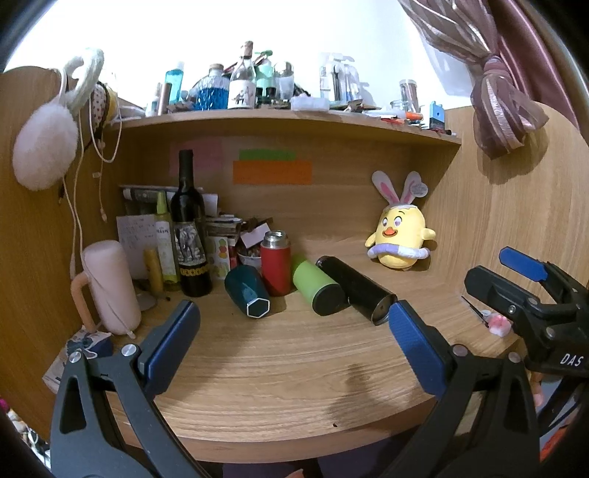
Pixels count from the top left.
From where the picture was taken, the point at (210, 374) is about 24.7 centimeters away.
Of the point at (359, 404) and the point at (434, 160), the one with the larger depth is the point at (434, 160).
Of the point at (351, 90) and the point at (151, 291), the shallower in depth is the point at (151, 291).
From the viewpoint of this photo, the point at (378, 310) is 35.6 centimeters away.
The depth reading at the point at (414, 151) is 58.1 centimeters.
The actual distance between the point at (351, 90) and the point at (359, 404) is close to 65.8 centimeters.
